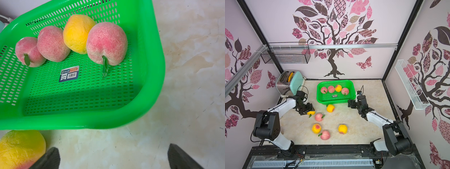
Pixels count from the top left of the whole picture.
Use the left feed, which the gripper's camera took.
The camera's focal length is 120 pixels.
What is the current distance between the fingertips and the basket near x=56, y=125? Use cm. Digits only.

8.7

